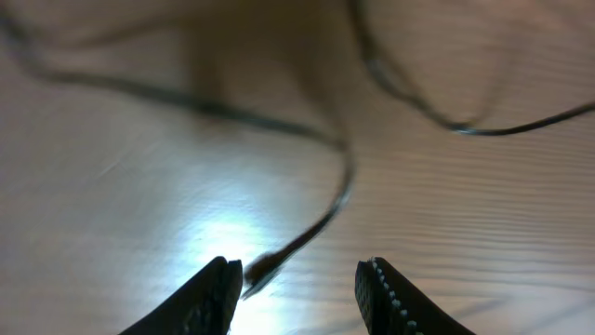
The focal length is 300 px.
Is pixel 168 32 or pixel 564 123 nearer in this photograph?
pixel 168 32

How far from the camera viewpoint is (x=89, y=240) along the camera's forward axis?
0.468 ft

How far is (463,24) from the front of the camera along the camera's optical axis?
0.511 ft

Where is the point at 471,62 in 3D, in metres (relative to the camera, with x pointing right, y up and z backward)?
(0.093, 0.057, -0.163)

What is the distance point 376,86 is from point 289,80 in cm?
4.6

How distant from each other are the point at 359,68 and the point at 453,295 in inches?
6.64

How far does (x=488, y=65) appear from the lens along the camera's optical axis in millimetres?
166

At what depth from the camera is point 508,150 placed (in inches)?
7.27

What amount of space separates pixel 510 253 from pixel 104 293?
254 millimetres

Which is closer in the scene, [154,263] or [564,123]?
[154,263]

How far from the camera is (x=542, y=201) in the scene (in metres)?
0.203

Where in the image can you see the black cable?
[331, 209]

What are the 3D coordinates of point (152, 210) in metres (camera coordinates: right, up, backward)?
(-0.072, -0.021, -0.146)

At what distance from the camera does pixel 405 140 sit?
167mm

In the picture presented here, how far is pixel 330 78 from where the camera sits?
148mm

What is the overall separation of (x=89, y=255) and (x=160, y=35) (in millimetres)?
108

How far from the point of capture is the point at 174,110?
13.6 cm
